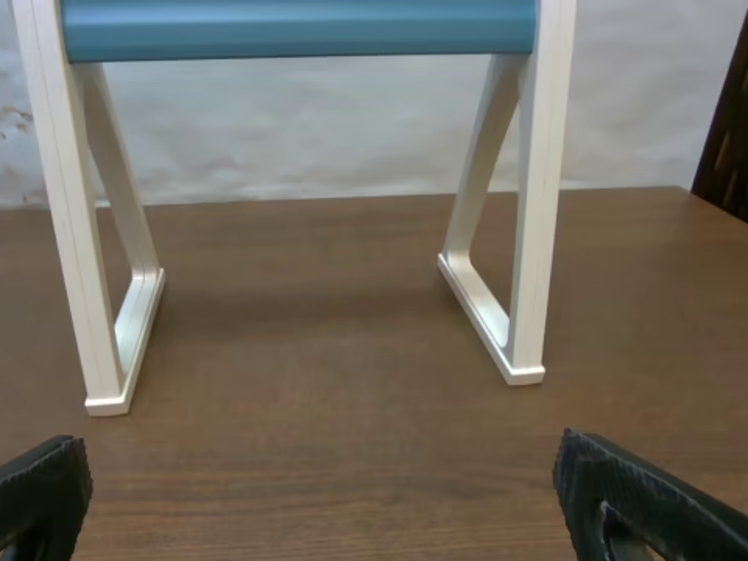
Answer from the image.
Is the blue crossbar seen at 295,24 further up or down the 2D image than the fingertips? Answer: The blue crossbar seen at 295,24 is further up in the 2D image.
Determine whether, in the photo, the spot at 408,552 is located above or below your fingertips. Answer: The spot at 408,552 appears below the fingertips in the photo.
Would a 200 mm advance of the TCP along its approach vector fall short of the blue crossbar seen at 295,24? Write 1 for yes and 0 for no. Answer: 1
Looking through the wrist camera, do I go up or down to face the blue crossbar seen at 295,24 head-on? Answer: As shown by the wrist cam, the gripper reaches the blue crossbar seen at 295,24 in aim by moving up.
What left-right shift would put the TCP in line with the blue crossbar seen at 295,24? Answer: Lining my fingers up with the blue crossbar seen at 295,24 takes a sideways move of 21 mm to the left.
